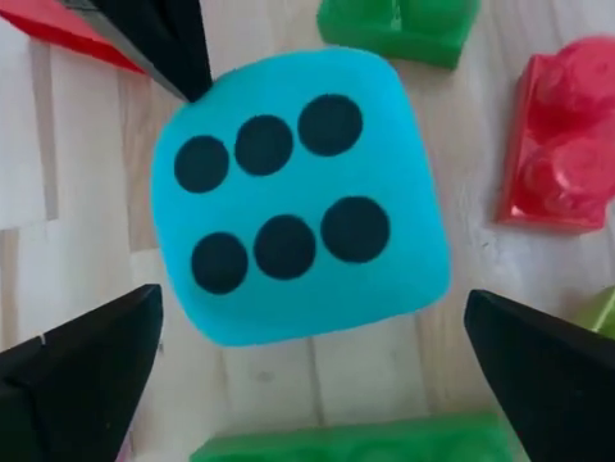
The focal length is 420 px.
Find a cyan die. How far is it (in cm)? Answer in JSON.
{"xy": [297, 220], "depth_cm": 10.8}
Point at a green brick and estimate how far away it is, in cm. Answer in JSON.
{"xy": [409, 30], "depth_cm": 16.7}
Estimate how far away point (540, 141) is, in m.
0.149
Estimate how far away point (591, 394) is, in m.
0.069
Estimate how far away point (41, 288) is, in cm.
22.8
